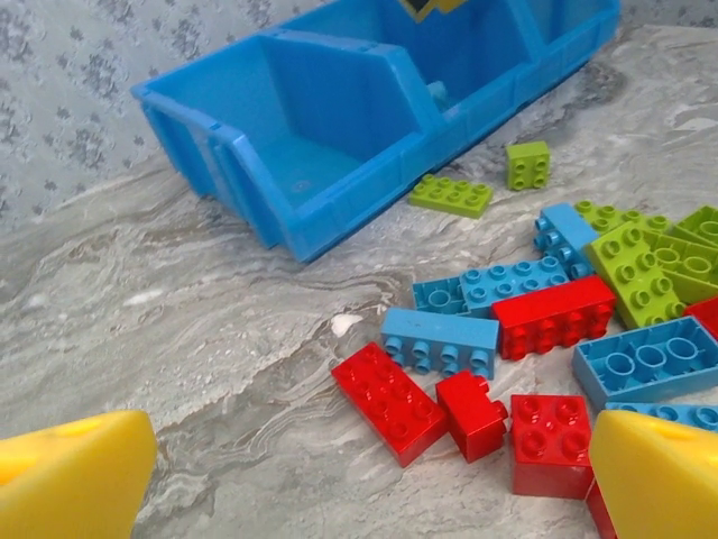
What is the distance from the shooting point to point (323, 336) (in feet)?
0.974

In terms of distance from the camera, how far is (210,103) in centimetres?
45.3

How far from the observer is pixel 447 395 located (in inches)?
8.49

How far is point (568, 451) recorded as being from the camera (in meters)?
0.179

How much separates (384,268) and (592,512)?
0.197 metres

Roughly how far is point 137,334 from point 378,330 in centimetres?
18.7

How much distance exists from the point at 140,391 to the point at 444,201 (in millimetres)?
266

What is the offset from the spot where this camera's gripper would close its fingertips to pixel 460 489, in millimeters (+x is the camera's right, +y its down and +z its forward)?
(45, 71, 120)

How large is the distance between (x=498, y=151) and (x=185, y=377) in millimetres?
333

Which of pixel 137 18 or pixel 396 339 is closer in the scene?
pixel 396 339

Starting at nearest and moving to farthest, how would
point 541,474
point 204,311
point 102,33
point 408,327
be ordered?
point 541,474
point 408,327
point 204,311
point 102,33

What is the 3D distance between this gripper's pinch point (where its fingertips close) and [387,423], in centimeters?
13.9

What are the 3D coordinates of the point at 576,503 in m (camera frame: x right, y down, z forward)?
(0.097, 0.106, 0.199)

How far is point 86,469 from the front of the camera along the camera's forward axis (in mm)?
73

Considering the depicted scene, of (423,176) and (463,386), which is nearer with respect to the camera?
(463,386)

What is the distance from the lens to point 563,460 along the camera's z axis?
0.585ft

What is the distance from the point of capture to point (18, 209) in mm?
507

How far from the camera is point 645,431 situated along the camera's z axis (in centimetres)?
7.7

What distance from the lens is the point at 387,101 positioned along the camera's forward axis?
1.187 ft

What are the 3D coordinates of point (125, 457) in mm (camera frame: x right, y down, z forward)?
(-46, 36, 84)

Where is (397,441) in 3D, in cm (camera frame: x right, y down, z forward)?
(1.6, 8.5, 21.6)

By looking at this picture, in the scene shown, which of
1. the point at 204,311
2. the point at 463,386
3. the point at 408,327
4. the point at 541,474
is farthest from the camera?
the point at 204,311

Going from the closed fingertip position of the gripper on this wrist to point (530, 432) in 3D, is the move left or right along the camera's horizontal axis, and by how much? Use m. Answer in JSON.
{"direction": "right", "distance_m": 0.069}

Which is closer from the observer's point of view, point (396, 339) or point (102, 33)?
point (396, 339)

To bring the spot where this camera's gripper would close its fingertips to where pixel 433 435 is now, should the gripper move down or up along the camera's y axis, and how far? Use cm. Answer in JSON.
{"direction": "down", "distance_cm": 4.9}

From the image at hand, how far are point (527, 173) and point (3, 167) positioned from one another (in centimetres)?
54.9

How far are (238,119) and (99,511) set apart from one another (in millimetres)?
461
